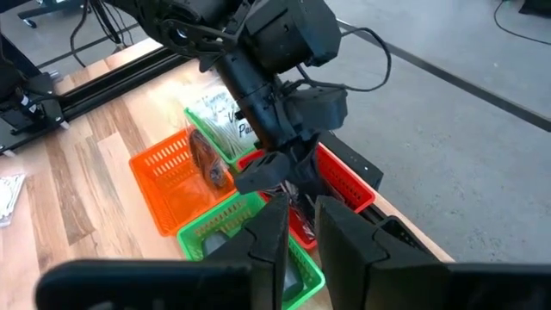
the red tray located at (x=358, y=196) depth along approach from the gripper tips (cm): 21.8
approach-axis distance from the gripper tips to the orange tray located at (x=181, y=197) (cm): 28.6
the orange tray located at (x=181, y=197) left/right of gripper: left
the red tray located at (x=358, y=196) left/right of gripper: right
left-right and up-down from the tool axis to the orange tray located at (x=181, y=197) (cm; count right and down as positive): [-15.8, 15.7]
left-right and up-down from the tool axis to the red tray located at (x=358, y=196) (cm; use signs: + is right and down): [9.5, 11.8]
